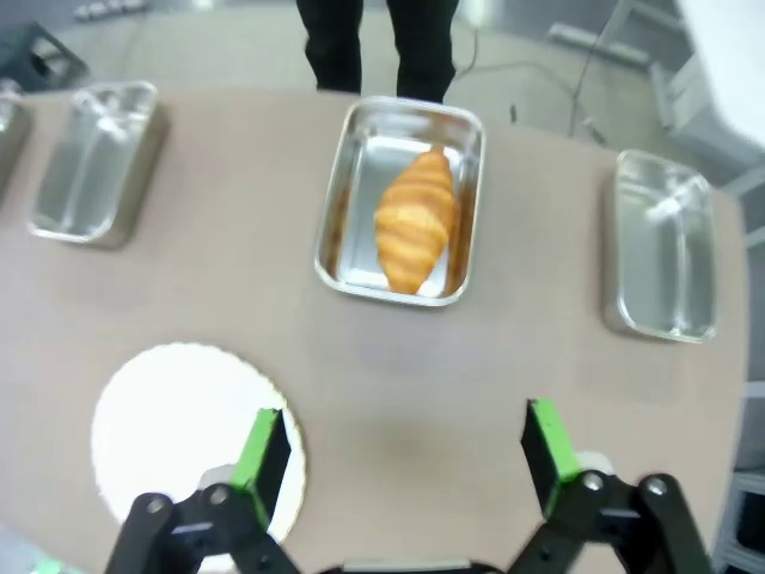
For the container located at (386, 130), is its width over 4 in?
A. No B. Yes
B. Yes
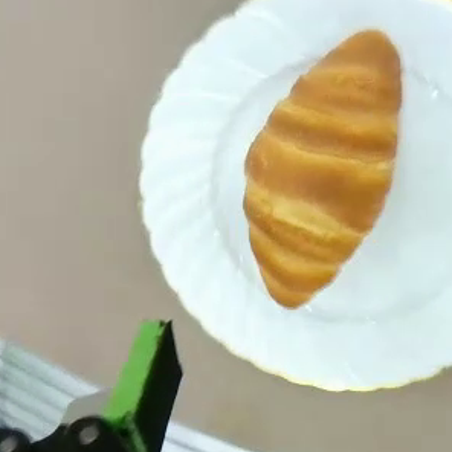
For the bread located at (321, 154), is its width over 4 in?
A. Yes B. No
B. No
